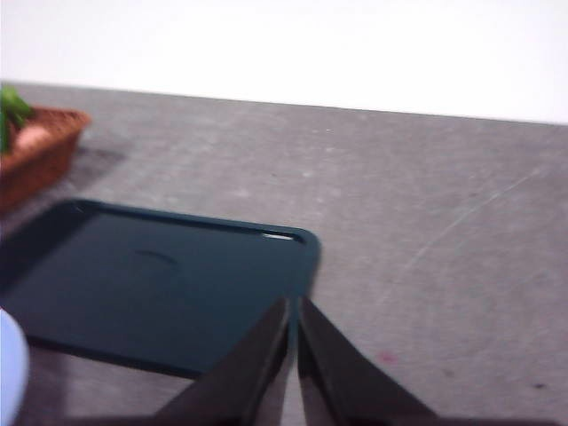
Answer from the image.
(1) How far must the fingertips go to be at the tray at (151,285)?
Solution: 0.215 m
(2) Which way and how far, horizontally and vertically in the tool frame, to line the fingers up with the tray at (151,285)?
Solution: left 0.108 m, down 0.092 m
